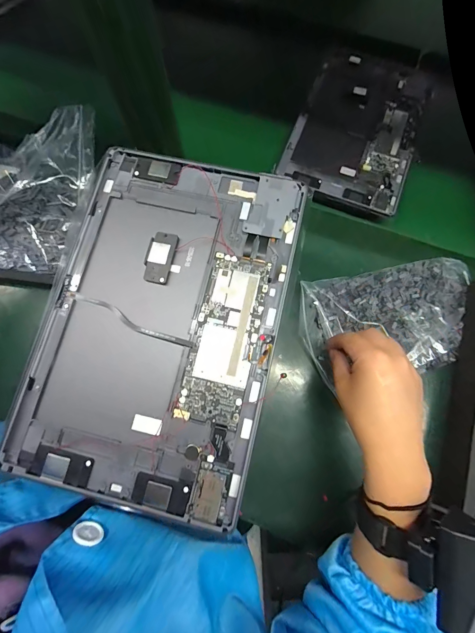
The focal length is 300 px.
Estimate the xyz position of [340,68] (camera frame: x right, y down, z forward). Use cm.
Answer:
(15.9, -38.3, 46.7)

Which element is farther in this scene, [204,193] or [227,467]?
[204,193]

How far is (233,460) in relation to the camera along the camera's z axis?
0.20 meters

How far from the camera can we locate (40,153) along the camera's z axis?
405 mm

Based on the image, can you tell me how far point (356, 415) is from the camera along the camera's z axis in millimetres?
260

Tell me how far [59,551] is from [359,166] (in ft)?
1.65

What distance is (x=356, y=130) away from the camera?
433 millimetres

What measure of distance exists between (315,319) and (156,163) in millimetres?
247

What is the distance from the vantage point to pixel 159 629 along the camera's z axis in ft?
0.58

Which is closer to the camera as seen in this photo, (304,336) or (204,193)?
(204,193)

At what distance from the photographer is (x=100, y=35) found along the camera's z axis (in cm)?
25.5

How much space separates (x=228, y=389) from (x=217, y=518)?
81 millimetres

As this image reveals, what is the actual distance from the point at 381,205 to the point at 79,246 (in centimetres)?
36.6

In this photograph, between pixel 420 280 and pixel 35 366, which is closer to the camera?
pixel 35 366

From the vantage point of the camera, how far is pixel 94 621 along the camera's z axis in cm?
15.8

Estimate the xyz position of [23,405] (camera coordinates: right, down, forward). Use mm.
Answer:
(-151, 63, 213)

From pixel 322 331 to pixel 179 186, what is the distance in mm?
237

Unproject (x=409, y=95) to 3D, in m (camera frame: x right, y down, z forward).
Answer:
(0.256, -0.328, 0.448)

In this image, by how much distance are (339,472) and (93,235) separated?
347 millimetres

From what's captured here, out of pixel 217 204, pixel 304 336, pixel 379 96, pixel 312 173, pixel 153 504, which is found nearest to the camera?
pixel 153 504

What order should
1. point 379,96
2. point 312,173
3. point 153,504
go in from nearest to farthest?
1. point 153,504
2. point 312,173
3. point 379,96

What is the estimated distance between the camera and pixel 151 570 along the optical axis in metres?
0.20

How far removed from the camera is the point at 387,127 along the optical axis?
17.10 inches
